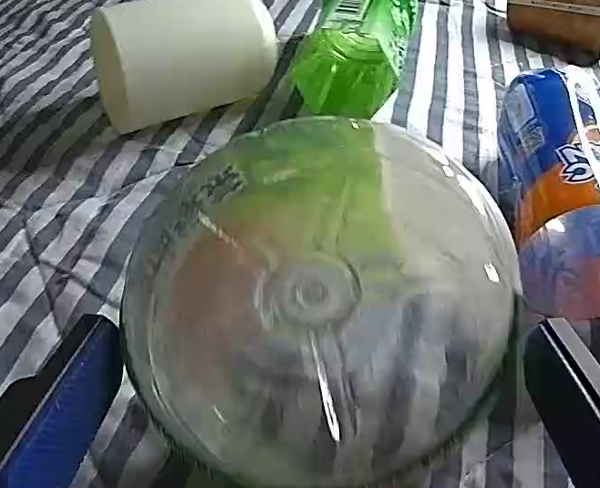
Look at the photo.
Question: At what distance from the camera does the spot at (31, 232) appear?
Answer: 264 millimetres.

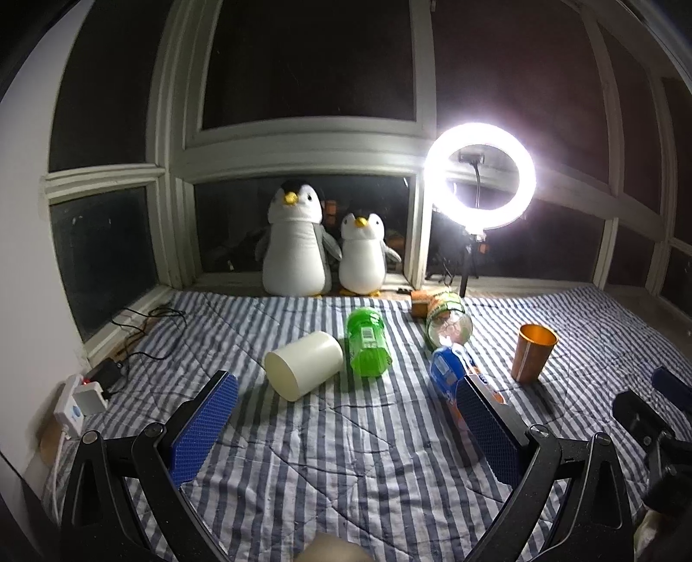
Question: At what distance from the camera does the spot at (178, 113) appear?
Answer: 531 millimetres.

